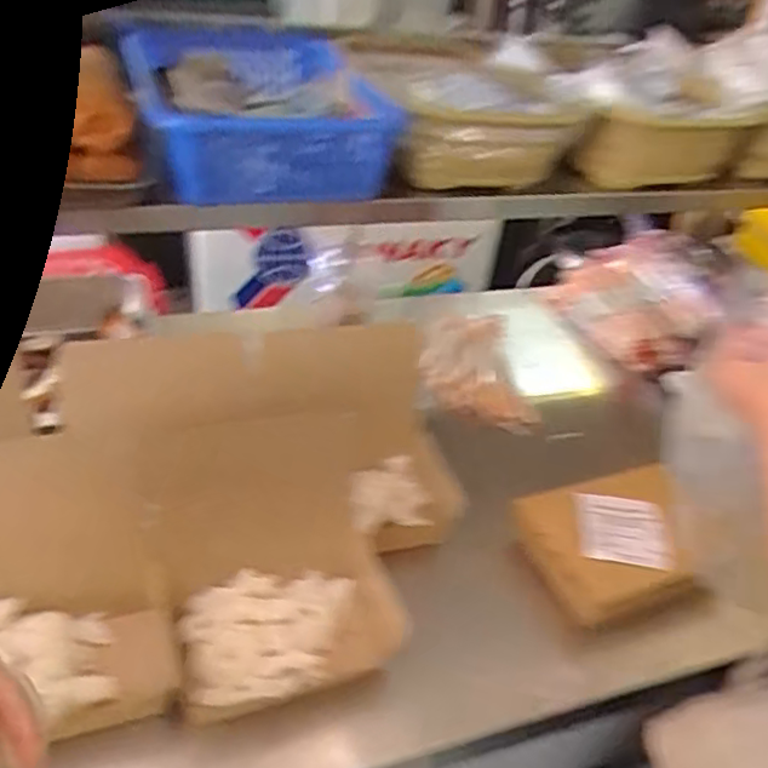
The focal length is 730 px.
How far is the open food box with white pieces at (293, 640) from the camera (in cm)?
64.5
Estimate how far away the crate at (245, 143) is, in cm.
71.6
